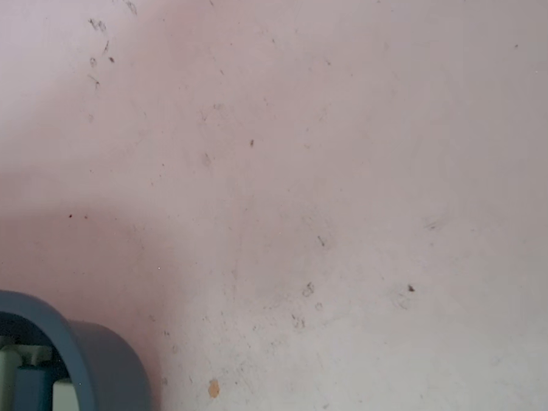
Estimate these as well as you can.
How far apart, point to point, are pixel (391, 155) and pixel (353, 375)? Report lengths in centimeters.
9
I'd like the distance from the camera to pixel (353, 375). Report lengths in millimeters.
177
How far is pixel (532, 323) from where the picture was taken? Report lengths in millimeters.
170
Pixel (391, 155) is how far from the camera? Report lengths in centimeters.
20
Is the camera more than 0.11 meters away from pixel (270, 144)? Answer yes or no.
yes
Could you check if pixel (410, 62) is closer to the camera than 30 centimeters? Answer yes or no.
yes
